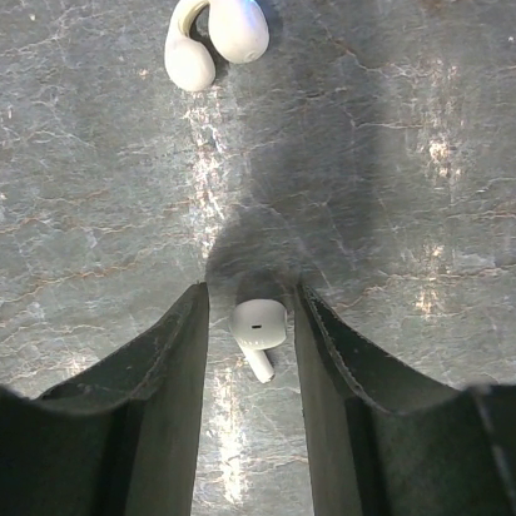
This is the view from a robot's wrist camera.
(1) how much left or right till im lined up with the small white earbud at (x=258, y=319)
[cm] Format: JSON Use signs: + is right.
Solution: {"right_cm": 0.2}
